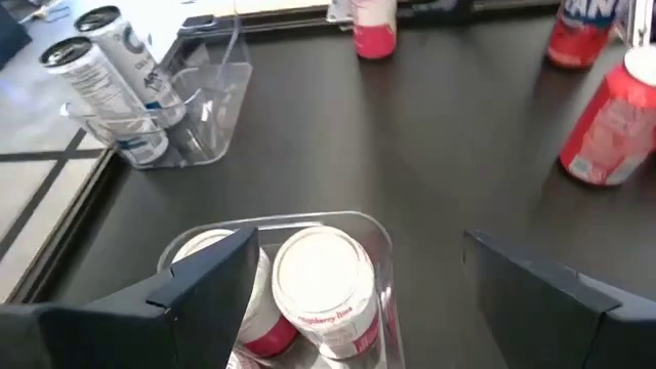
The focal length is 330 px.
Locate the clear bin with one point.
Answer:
[384,282]

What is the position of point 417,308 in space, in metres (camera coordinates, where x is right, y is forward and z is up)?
(0.080, 0.306, -0.111)

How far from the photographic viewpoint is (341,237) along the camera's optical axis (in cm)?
21.3

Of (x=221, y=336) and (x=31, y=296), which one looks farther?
(x=31, y=296)

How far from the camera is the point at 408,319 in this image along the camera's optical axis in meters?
0.30

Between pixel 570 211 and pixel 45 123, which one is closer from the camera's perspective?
pixel 570 211

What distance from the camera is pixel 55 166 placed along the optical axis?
175.9 centimetres

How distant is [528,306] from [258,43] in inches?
26.87

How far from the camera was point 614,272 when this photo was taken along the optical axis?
300 mm

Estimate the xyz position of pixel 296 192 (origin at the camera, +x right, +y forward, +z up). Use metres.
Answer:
(-0.042, 0.408, -0.005)

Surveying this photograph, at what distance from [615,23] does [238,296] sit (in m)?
0.58

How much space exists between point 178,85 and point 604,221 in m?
0.62

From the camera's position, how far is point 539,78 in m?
0.48

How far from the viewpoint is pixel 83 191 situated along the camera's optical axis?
1.423ft

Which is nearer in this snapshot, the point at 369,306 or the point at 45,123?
the point at 369,306

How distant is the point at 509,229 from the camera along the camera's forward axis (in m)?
0.34

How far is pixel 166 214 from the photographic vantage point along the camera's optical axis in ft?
1.37

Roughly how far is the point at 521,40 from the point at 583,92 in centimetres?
14.9
